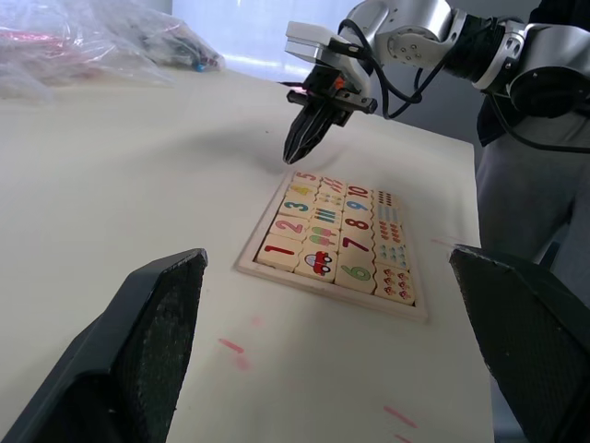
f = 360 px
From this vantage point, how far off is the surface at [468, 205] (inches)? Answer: Estimated at 17.2 inches.
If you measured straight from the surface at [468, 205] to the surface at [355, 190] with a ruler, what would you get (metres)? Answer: Around 0.153 metres.
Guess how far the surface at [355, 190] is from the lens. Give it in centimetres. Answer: It's roughly 38.9 centimetres from the lens.
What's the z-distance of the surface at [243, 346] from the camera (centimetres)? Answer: It's 17.8 centimetres away.
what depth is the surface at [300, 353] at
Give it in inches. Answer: About 7.2 inches.
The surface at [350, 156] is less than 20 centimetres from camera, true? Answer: No.
